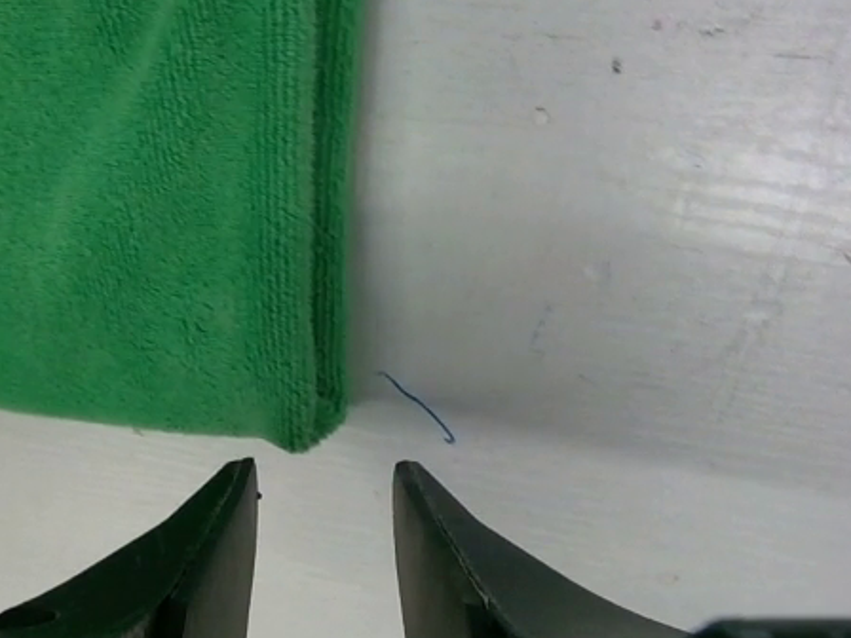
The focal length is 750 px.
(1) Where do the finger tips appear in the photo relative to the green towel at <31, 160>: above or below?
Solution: Below.
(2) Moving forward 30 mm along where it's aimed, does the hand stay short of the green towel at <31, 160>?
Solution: Yes.
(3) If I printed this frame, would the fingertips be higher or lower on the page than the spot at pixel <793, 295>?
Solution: Lower.
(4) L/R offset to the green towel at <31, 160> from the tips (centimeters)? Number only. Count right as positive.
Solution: -5.8
